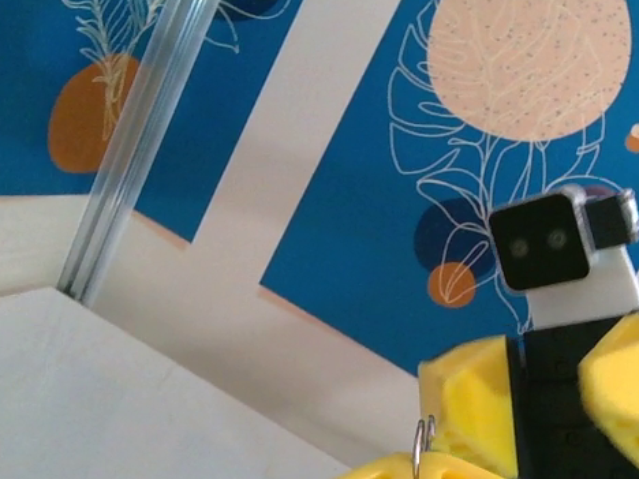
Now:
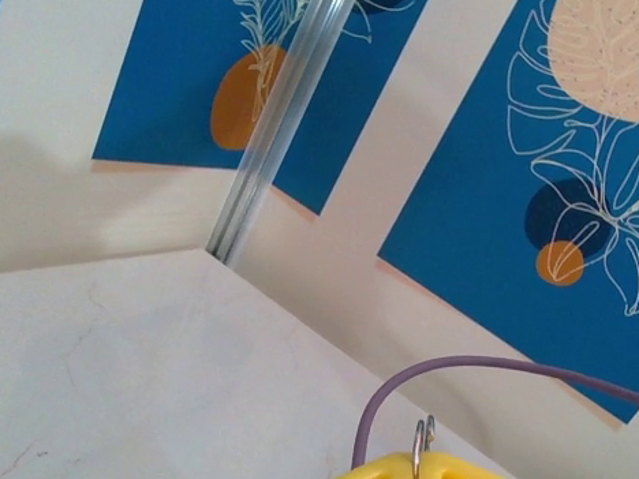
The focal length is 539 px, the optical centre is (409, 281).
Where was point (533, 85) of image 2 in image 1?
[415, 102]
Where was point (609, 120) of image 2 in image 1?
[492, 139]
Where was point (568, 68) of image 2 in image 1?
[450, 85]
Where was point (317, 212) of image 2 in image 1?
[189, 238]
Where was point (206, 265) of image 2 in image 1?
[58, 306]
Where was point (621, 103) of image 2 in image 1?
[503, 121]
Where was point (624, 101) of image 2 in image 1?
[506, 119]
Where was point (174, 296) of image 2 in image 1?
[12, 353]
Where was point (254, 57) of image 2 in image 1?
[99, 68]
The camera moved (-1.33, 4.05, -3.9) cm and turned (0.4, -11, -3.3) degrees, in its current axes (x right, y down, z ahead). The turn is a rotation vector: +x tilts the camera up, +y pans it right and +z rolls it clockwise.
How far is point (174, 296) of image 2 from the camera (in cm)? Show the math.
Match in image 1: (12, 353)
Lens distortion: small
With the camera's turn undone = (12, 353) rotated by (-0.4, 11, 3.3) degrees = (150, 331)
Parallax in y = 331 - 296 = 35 px
Pixels from centre = 331 - 281 = 50 px
Depth = (focal length · move down - pixels from centre · move ahead) / parallax = (539 · 4.05 - 50 · (-3.9)) / 35 = (2182.95 - (-195)) / 35 = 2377.95 / 35 = 67.9 cm
